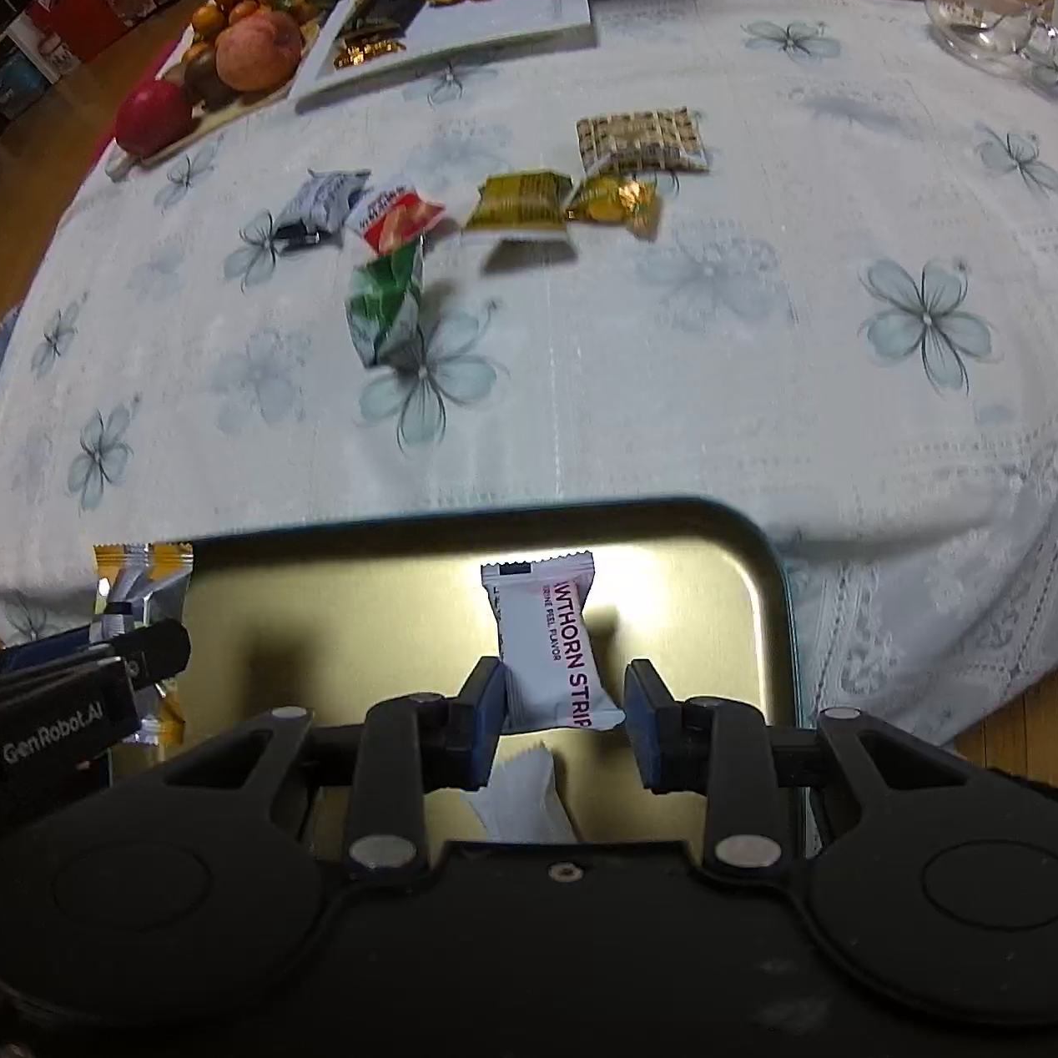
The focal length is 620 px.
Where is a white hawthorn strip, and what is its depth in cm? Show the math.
Position in the image: (548, 641)
Opposite edges: (540, 560), (563, 728)
Apparent size = sqrt((563 - 540)^2 + (728 - 560)^2) = 170 px
Real size ≈ 3.8 cm
Distance = focal length * real size / apparent size = 620 * 3.8 / 170 = 13.9 cm
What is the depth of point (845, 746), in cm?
7.9
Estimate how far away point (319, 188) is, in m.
0.32
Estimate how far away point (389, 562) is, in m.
0.26
